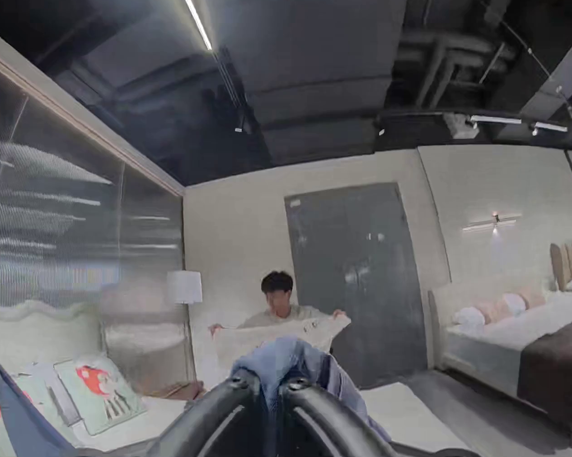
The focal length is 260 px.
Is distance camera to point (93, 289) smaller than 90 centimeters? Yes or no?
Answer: no
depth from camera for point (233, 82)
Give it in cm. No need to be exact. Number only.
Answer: 195
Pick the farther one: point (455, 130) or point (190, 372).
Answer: point (455, 130)
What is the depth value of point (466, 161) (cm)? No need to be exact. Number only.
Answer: 302
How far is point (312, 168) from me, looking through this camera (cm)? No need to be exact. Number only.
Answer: 326
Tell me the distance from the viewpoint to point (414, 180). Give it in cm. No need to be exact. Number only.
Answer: 306
